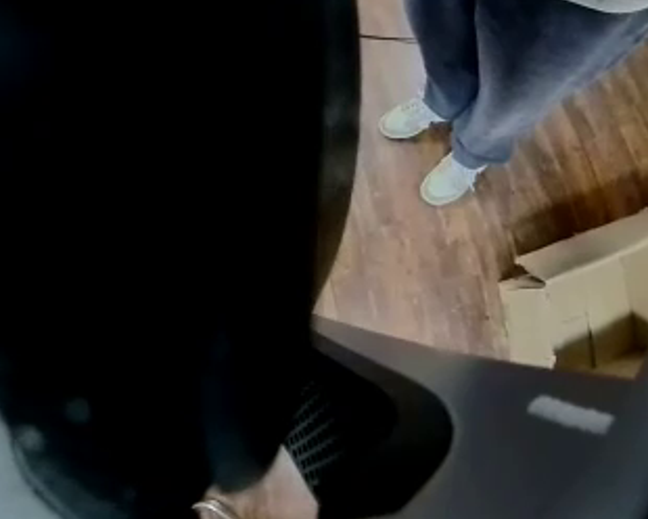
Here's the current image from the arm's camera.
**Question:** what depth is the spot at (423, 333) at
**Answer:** That's 0.915m.

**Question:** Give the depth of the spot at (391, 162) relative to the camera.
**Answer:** 0.937m.

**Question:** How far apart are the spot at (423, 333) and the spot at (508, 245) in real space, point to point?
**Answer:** They're about 0.330m apart.

